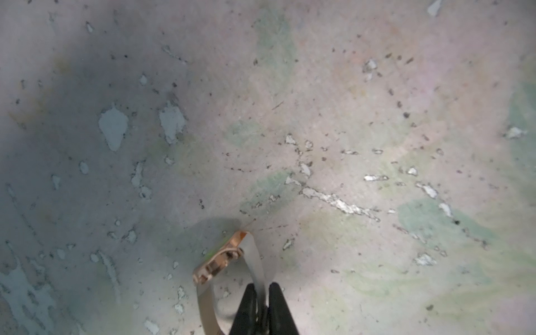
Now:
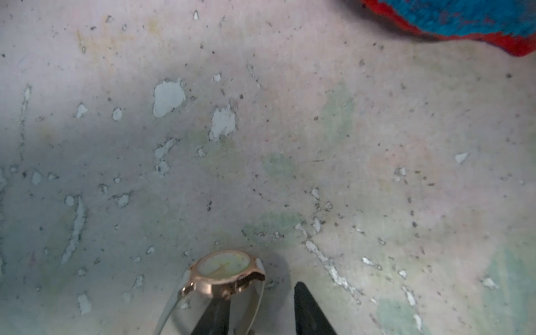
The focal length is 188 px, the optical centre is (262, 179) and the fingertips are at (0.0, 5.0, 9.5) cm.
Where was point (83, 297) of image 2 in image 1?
[147, 322]
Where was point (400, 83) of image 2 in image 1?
out of view
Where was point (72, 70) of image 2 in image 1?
[27, 151]
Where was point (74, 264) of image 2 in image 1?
[127, 302]
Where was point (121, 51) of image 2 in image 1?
[52, 108]
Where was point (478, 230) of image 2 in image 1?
[483, 82]
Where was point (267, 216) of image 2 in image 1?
[255, 186]
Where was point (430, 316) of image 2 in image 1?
[457, 197]
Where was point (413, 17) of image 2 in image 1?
out of view
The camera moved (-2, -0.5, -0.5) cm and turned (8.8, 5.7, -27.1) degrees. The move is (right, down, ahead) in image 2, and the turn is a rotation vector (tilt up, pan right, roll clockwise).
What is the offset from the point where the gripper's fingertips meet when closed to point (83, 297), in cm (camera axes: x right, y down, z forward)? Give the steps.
Same point in image 1: (147, 322)
Lens distortion: small, but non-square pixels can throw off triangulation
Depth by eye ≈ 10.9 cm
Right of the camera ≈ -10.5 cm
Down from the camera ≈ 6.4 cm
Offset = (right, down, depth) - fingertips = (-10.5, 6.4, 10.9) - (0.0, 5.0, 9.5) = (-10.5, 1.4, 1.4) cm
Between the fingers? no
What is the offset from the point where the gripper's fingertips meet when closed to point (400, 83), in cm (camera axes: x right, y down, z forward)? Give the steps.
Same point in image 1: out of view, so can't triangulate
Depth by eye ≈ 9.7 cm
Right of the camera ≈ 7.2 cm
Down from the camera ≈ -4.7 cm
Offset = (right, down, depth) - fingertips = (7.2, -4.7, 9.7) - (0.0, 5.0, 9.5) = (7.2, -9.7, 0.2) cm
Between the fingers? no
